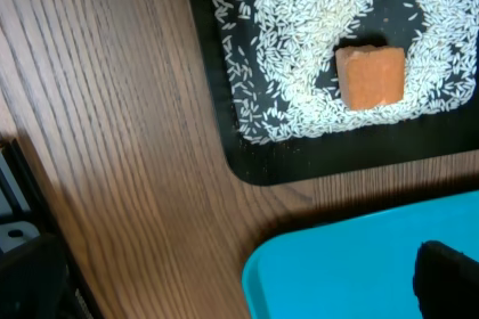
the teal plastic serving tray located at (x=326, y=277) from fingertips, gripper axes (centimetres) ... 7.6 to the right, 19.2 down and 16.2 forward
